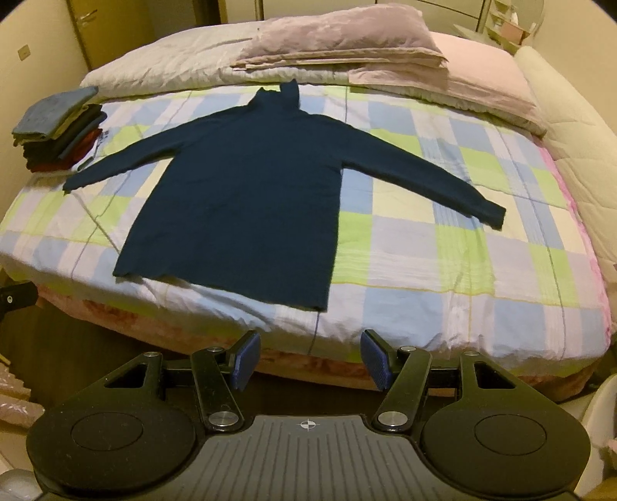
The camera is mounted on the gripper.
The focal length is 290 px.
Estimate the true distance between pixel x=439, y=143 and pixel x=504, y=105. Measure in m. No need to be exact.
0.40 m
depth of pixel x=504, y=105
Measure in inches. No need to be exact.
29 in
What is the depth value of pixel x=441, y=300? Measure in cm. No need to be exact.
49 cm
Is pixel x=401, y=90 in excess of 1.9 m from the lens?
no
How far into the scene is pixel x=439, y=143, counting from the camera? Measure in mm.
725 mm
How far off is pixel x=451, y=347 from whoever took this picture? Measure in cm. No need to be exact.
45 cm
